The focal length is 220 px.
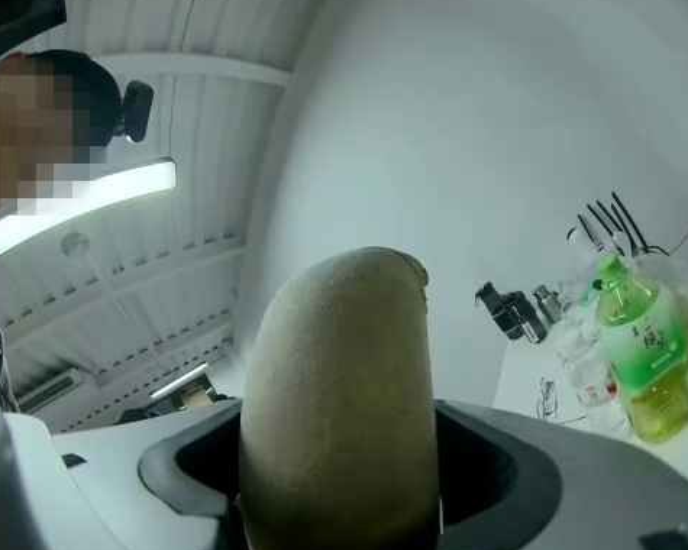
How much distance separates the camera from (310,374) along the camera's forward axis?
0.074 metres

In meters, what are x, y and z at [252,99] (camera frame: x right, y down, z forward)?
(-0.659, -1.325, 1.342)

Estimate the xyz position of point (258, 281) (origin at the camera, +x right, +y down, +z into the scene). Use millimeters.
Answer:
(-990, 67, 2435)

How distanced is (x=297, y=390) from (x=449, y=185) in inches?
41.45

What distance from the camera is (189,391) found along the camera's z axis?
3764 mm

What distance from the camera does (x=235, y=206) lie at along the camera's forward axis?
2.035m

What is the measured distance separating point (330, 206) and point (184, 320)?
2.946 meters

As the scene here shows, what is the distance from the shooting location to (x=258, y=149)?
1728 millimetres

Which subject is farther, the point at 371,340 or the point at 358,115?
the point at 358,115

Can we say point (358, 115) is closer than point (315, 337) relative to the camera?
No

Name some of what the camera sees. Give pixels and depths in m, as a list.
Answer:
- case (341, 400): 0.069 m

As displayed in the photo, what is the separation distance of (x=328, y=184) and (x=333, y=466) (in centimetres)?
143.7

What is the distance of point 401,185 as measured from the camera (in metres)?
1.045

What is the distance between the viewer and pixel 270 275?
2.197m

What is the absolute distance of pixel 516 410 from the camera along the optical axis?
0.425 meters

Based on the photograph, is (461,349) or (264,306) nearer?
(461,349)

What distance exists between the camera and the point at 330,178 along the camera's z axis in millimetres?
1309

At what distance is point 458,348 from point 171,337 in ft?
12.816
